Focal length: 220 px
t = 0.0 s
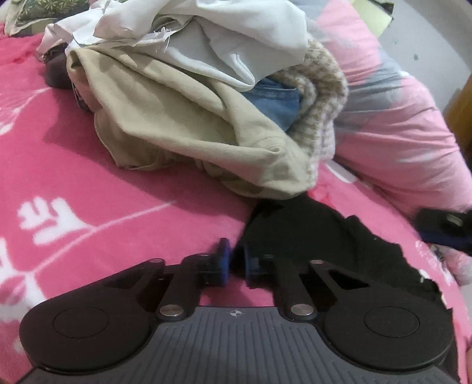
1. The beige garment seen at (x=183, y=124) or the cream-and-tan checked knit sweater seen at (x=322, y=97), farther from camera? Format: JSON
{"answer": "cream-and-tan checked knit sweater"}
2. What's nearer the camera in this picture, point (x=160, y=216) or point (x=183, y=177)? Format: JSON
{"answer": "point (x=160, y=216)"}
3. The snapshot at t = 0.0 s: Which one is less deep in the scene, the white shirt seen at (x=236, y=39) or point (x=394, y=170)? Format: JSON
{"answer": "white shirt seen at (x=236, y=39)"}
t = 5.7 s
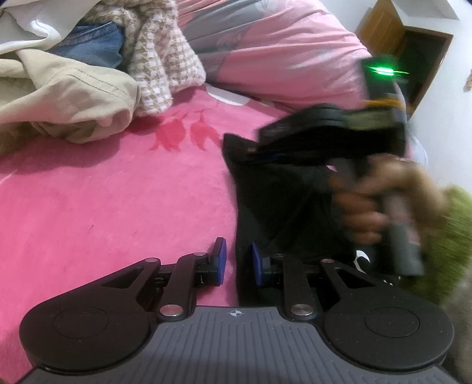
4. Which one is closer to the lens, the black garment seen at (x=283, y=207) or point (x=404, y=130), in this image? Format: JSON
{"answer": "point (x=404, y=130)"}
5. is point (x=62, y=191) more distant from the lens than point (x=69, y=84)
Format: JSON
{"answer": true}
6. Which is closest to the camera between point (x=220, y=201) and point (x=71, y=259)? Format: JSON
{"answer": "point (x=71, y=259)"}
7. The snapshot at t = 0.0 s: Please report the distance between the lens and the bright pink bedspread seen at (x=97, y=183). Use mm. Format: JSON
{"answer_mm": 134}
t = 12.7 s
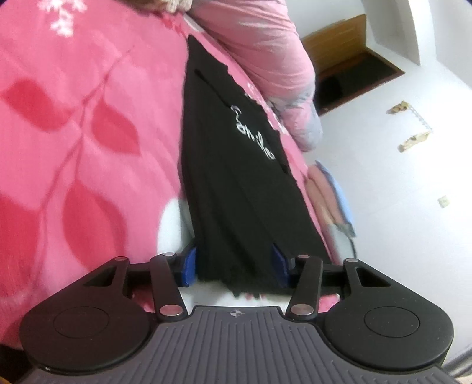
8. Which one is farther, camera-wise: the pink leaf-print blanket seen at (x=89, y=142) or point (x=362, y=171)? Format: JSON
{"answer": "point (x=362, y=171)"}
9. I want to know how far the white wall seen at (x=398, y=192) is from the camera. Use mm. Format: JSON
{"answer_mm": 1373}
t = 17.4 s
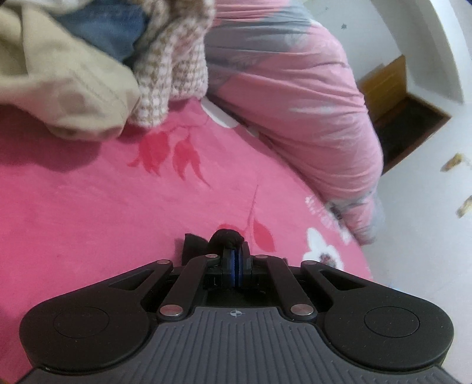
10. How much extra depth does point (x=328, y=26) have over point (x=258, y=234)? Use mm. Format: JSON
{"answer_mm": 1366}
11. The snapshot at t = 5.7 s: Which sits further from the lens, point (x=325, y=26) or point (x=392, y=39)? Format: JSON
{"answer": "point (x=392, y=39)"}
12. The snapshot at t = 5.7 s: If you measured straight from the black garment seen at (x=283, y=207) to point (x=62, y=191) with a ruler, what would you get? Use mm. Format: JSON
{"answer_mm": 187}
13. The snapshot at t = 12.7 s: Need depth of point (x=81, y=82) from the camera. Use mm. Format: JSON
{"answer_mm": 122}
